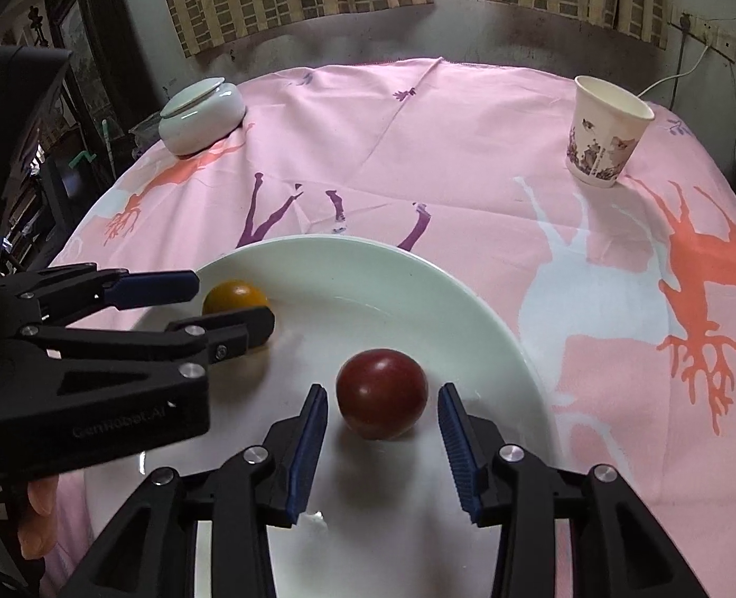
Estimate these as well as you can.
What's the range from the camera to the dark red round fruit at (380, 394)? Give it in inches. Answer: It's 4.4 in away.
Find the depth of point (306, 584). Give it in inches. Answer: The camera is 4.2 in from point (306, 584).
What is the distance between the camera and the yellow fruit at (235, 297)? Give it in inches. Answer: 6.3 in.
Which is closer: point (475, 175), point (621, 237)? Answer: Point (621, 237) sits closer.
Out of point (111, 313) and point (431, 382), which one is the farther away? Answer: My answer is point (111, 313).
How far is point (463, 426) from me, looking through this camera? Give it in inches. Answer: About 3.3 in from the camera.
